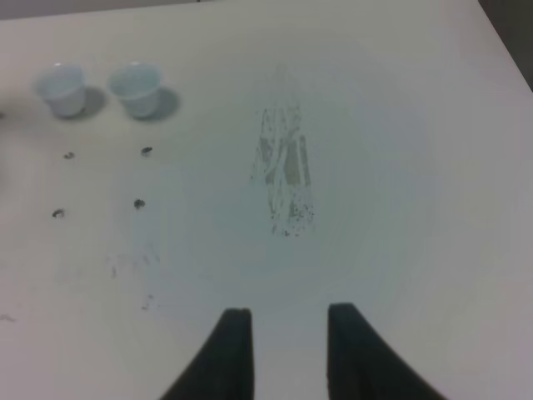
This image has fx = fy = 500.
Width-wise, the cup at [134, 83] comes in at 5 centimetres.
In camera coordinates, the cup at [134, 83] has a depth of 52 centimetres.
